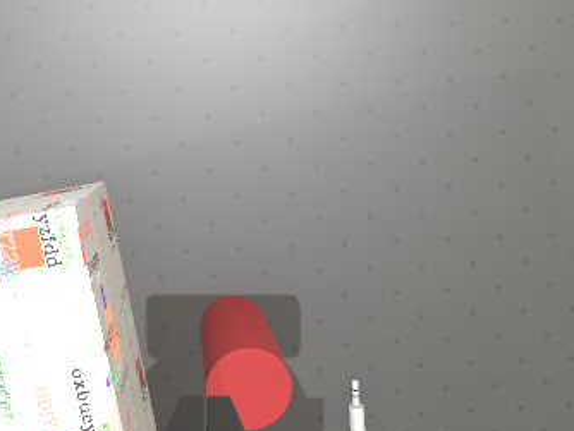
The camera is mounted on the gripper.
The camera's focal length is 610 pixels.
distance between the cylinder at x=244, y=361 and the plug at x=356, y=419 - 11.2 cm
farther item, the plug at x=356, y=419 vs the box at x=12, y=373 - the plug
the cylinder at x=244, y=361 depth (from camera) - 24.7 cm
